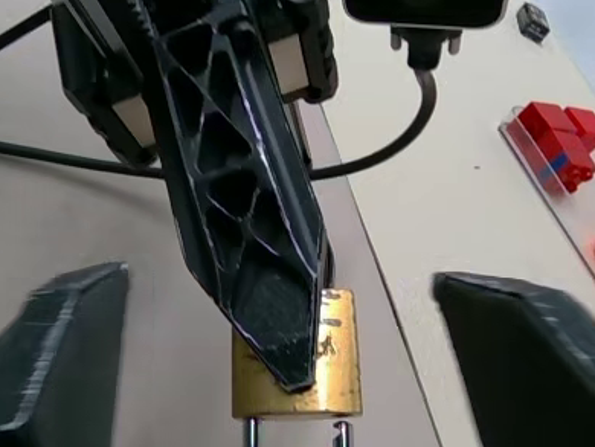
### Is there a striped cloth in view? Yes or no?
No

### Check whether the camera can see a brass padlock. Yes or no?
Yes

